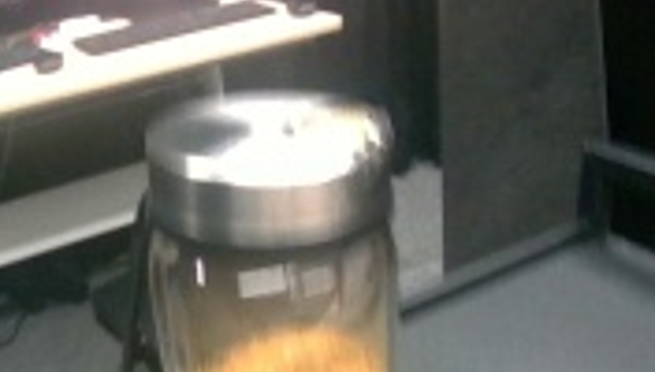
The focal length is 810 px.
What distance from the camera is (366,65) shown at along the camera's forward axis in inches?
98.96

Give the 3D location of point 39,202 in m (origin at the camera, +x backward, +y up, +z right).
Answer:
(-2.080, -0.043, -0.760)

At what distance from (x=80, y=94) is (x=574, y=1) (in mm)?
911

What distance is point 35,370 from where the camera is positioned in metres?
1.859

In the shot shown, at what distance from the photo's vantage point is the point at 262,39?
1.771 meters

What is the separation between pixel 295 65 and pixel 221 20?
525 millimetres

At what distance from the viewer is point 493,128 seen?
4.669ft

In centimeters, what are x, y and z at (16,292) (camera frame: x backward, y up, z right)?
(-218.5, -29.5, -87.3)

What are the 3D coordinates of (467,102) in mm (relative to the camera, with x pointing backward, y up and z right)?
(-1410, 136, 230)

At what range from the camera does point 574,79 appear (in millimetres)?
1410

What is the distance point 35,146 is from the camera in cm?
221.8

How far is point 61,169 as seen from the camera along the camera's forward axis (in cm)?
226.8

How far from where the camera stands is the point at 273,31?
1804 millimetres

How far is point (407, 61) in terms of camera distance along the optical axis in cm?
249.9
